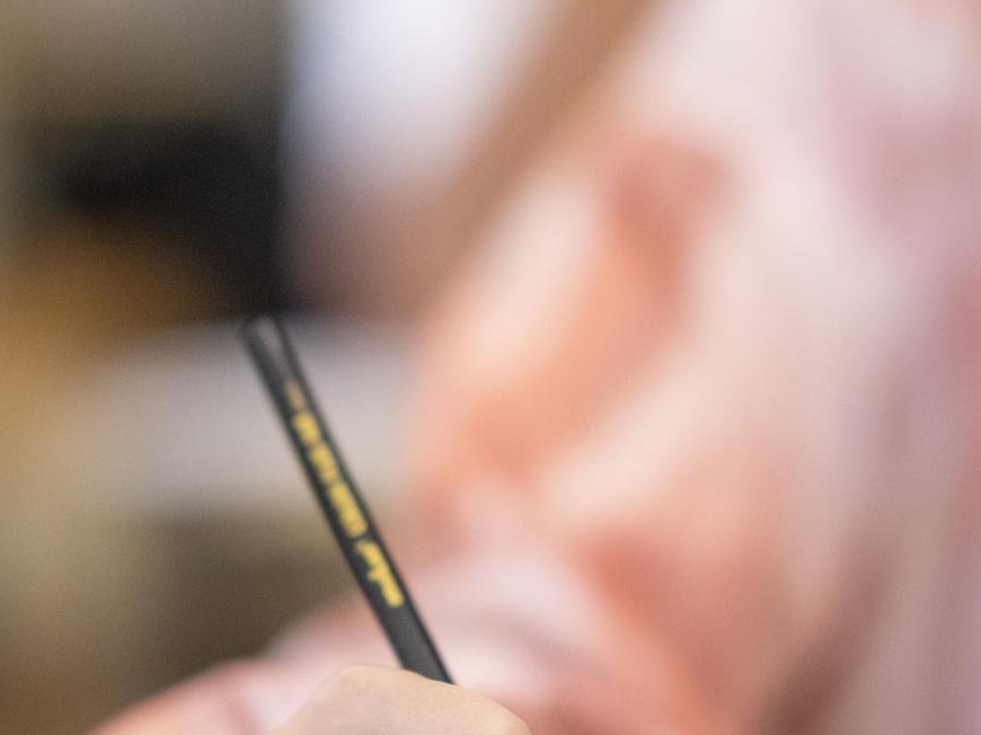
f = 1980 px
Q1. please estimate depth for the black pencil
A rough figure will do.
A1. 37 centimetres

